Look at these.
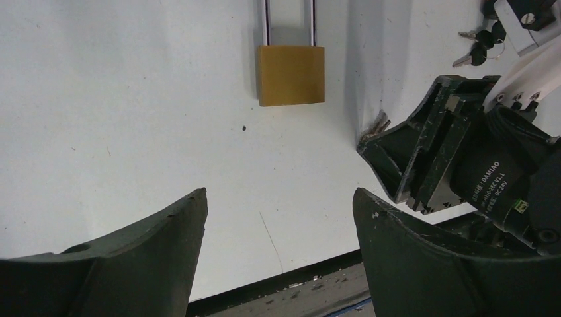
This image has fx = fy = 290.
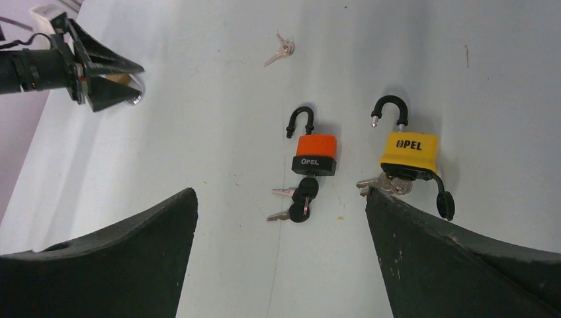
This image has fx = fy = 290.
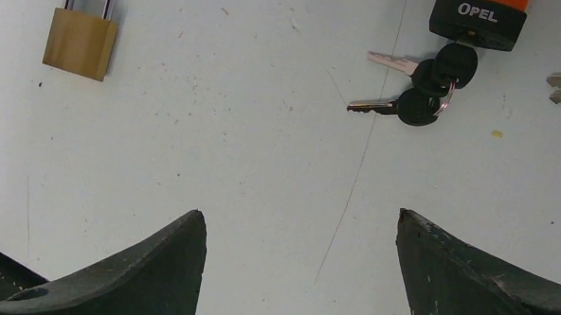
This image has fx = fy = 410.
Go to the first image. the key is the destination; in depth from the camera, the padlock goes farther
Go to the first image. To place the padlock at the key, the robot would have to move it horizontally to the right in the image.
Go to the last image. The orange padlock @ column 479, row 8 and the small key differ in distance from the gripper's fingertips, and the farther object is the orange padlock.
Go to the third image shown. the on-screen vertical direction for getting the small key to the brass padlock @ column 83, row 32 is up
